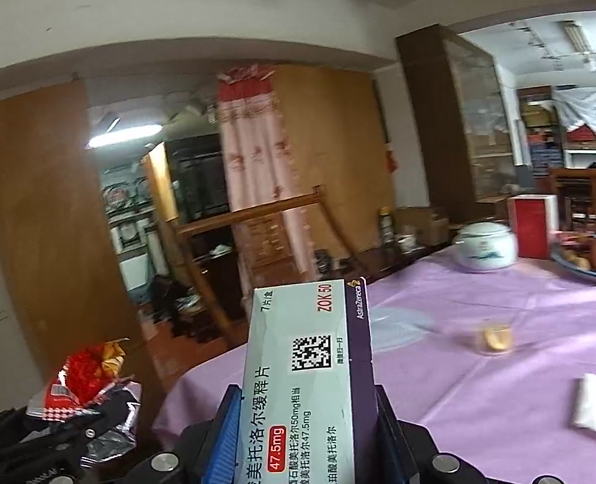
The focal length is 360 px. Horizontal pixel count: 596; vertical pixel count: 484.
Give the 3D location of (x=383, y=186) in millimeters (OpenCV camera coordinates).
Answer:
(671, -452, 2807)

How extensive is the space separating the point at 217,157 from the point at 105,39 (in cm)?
296.9

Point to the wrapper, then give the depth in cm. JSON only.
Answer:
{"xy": [89, 380], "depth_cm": 21.0}

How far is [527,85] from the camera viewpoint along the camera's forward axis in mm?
4161

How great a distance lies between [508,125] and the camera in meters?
3.079

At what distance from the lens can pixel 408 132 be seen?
2.684 metres

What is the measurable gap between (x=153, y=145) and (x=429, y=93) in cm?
293.7

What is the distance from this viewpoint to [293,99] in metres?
2.233

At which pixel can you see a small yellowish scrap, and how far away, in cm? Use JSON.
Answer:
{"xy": [496, 339], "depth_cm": 38.0}

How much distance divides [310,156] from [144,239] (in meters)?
2.705

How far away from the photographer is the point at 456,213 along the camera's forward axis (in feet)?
8.299

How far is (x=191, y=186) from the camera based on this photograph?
13.298ft

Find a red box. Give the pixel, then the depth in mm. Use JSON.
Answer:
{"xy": [531, 225], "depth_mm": 688}

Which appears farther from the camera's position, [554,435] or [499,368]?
[499,368]

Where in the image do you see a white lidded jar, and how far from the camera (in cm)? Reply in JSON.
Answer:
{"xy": [484, 249], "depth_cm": 65.9}

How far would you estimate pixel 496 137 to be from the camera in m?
2.813

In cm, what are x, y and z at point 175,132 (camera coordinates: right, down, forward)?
(-129.3, -120.5, 358.3)

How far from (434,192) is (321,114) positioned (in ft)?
3.421

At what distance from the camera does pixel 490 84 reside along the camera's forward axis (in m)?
2.796

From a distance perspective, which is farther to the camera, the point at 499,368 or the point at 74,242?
the point at 74,242

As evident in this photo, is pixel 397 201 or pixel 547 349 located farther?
pixel 397 201
